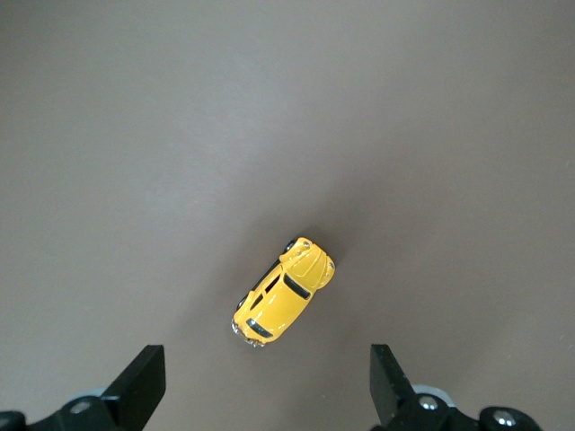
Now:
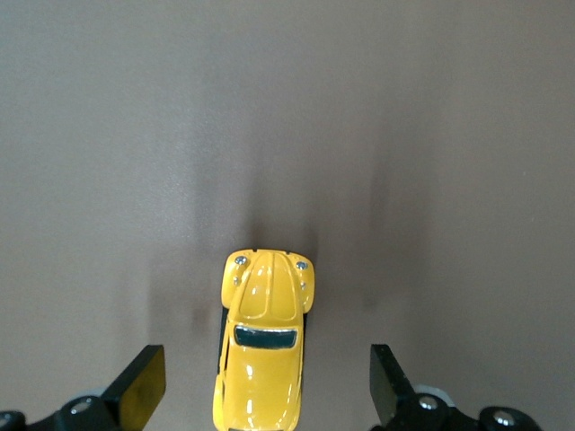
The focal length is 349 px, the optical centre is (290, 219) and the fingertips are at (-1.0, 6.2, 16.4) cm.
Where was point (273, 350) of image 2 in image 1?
[297, 295]
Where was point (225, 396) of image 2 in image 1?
[259, 304]
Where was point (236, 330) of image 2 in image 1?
[285, 275]
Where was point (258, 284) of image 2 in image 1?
[308, 261]
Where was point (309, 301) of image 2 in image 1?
[324, 283]
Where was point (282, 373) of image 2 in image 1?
[292, 308]
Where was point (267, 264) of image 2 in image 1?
[317, 254]
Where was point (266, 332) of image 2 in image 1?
[297, 285]
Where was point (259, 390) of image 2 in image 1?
[277, 309]
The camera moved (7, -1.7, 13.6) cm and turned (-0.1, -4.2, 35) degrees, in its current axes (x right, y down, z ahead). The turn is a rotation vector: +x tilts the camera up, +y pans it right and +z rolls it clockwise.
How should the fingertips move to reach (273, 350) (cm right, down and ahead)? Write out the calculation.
In image 1: (297, 295)
Lens distortion: small
Corrected for the turn = (297, 295) rotated by (0.1, 4.2, -35) degrees = (364, 270)
Parallax in x = 364 − 273 = 91 px
Pixels from centre = 364 − 290 = 74 px
Depth = (focal length × move right − pixels from centre × move ahead) / parallax = (349 × 7 − 74 × 13.6) / 91 = (2443 − 1006.4) / 91 = 1436.6 / 91 = 15.8 cm
Right of the camera = (x − centre x) × depth / focal length = (273 − 290) × 15.8 / 349 = -0.8 cm
Down from the camera = (y − centre y) × depth / focal length = (350 − 219) × 15.8 / 349 = 5.9 cm
From the fingertips = (right, down, depth) − fingertips = (-0.8, 5.9, 15.8) − (-1.0, 6.2, 16.4) = (0.2, -0.3, -0.6) cm
Between the fingers? yes
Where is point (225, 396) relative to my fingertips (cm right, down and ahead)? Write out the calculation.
In image 1: (259, 304)
Lens distortion: small
Corrected for the turn = (259, 304) rotated by (0.1, 4.2, -35) degrees = (337, 298)
Parallax in x = 337 − 225 = 112 px
Pixels from centre = 337 − 290 = 47 px
Depth = (focal length × move right − pixels from centre × move ahead) / parallax = (349 × 7 − 47 × 13.6) / 112 = (2443 − 639.2) / 112 = 1803.8 / 112 = 16.1 cm
Right of the camera = (x − centre x) × depth / focal length = (225 − 290) × 16.1 / 349 = -3.0 cm
Down from the camera = (y − centre y) × depth / focal length = (396 − 219) × 16.1 / 349 = 8.2 cm
From the fingertips = (right, down, depth) − fingertips = (-3.0, 8.2, 16.1) − (-1.0, 6.2, 16.4) = (-2.0, 2.0, -0.3) cm
Between the fingers? no
